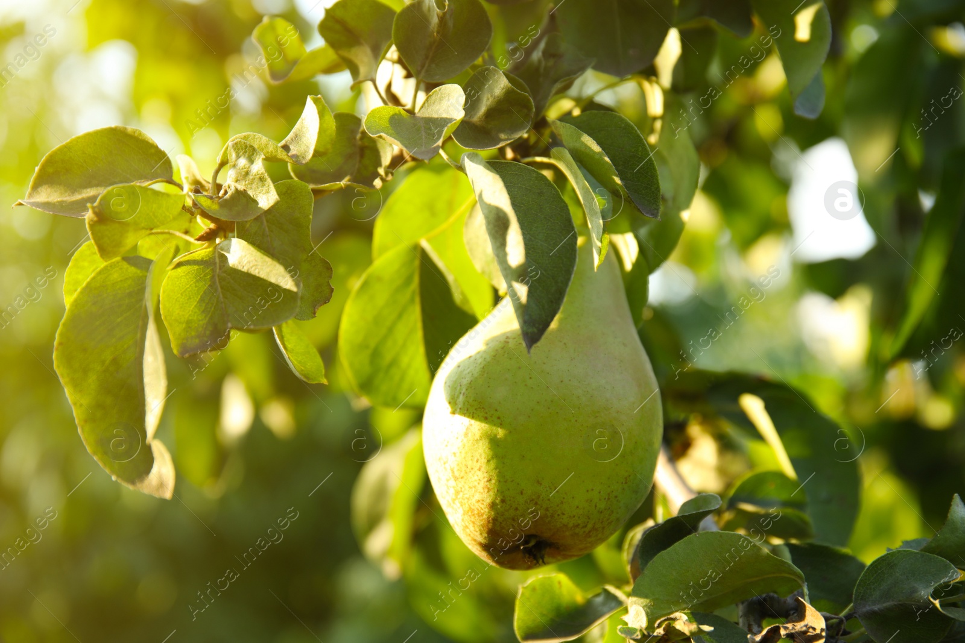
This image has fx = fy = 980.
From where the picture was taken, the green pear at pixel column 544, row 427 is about 28.1 centimeters away.
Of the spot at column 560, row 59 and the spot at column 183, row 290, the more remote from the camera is the spot at column 560, row 59.
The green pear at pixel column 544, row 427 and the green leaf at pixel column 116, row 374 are 12.3 centimeters apart.
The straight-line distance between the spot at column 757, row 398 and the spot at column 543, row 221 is 20.0 centimeters.
